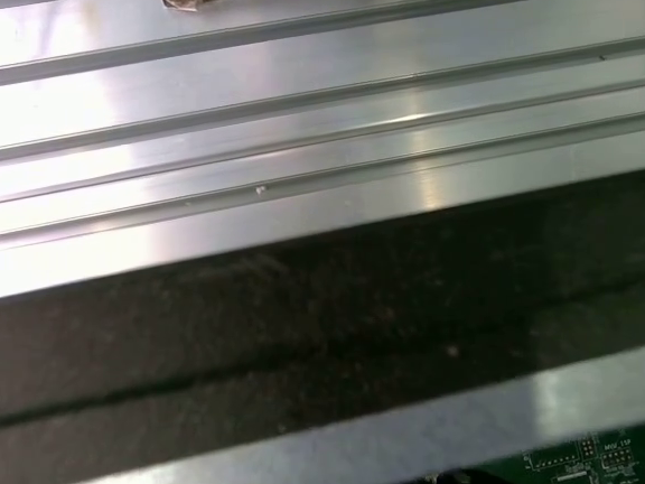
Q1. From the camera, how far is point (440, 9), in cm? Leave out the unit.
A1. 23.0

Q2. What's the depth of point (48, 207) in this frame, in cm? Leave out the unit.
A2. 20.6

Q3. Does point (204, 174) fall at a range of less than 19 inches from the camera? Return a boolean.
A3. true

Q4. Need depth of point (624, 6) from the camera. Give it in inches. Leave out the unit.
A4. 9.4

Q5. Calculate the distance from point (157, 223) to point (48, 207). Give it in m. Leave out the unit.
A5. 0.051

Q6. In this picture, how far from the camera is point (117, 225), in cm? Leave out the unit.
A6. 20.8

